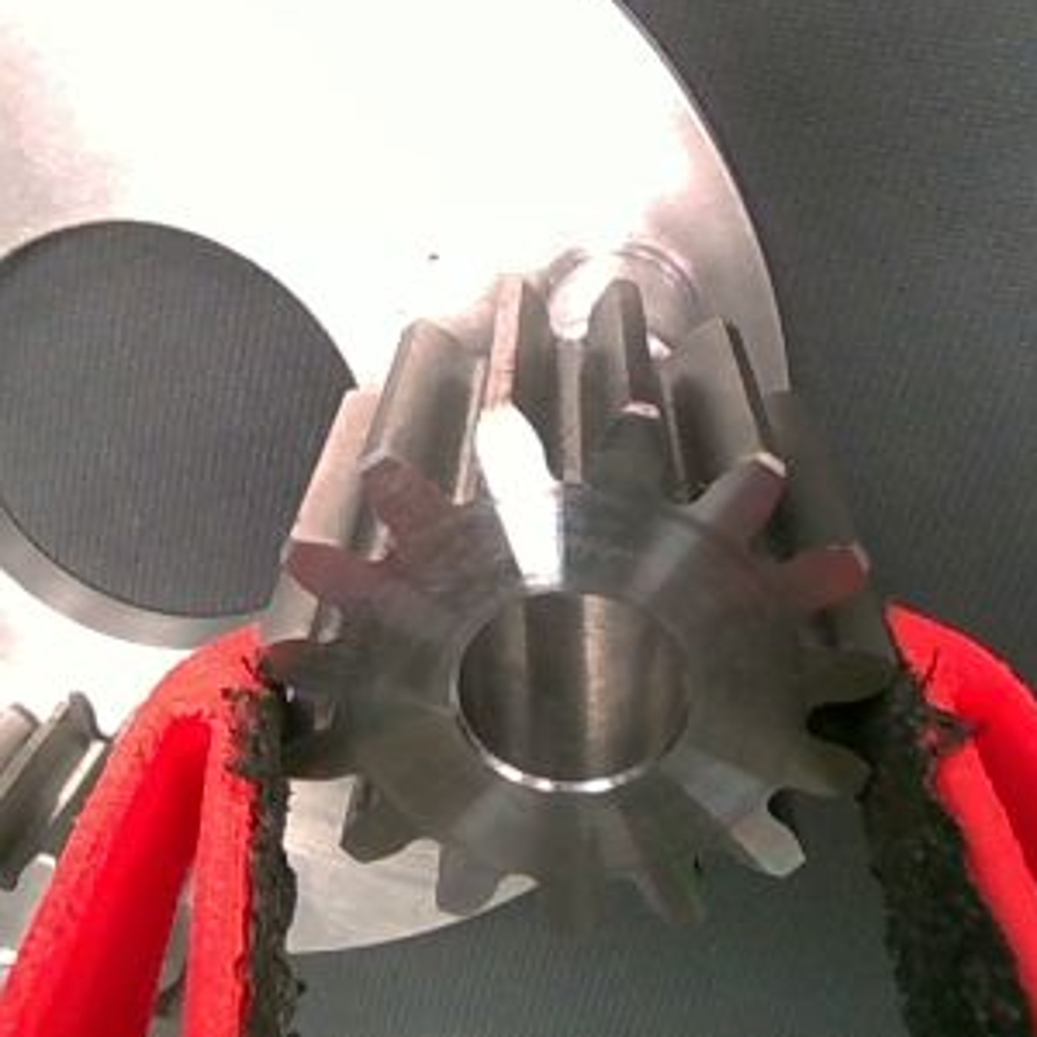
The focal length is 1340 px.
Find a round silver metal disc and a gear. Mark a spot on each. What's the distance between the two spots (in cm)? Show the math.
Round silver metal disc: pixel (212, 12), depth ≈ 13.4 cm
Gear: pixel (565, 617), depth ≈ 8.6 cm
Offset in the image plane ≈ 5.9 cm
Depth offset = 13.4 - 8.6 = 4.8 cm
Straight-line distance = sqrt(offset in the image plane^2 + depth offset^2) = sqrt(5.9^2 + 4.8^2) = 7.6 cm
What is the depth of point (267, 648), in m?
0.087
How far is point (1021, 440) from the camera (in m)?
0.139
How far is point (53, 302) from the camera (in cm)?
15.0
